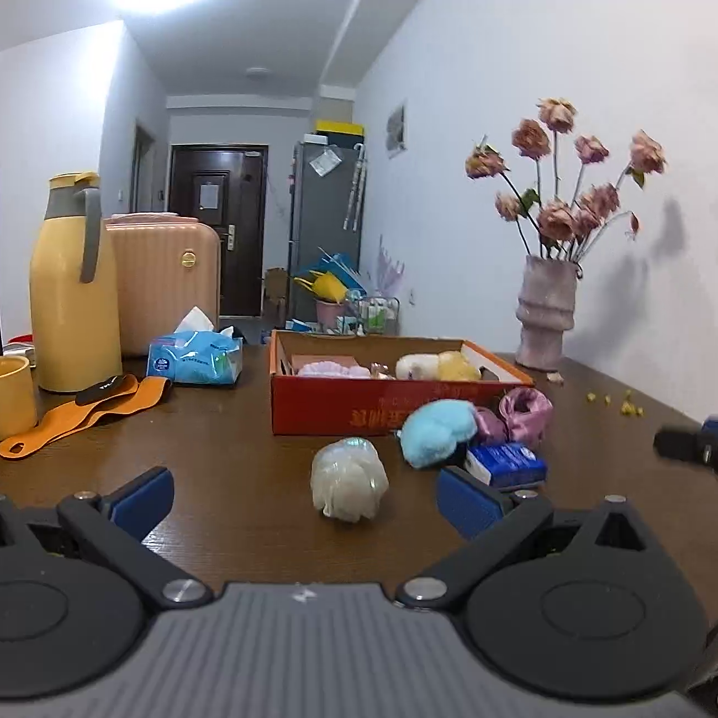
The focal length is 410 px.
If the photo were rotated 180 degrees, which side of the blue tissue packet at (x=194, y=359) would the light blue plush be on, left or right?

left

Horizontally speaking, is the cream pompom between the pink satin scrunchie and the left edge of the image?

yes

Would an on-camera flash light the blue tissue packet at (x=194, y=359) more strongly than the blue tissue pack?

no

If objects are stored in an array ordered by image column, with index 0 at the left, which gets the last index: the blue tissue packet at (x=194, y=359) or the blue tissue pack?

the blue tissue pack

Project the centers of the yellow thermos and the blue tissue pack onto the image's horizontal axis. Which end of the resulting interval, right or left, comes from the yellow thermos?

left

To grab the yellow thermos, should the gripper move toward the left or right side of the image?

left

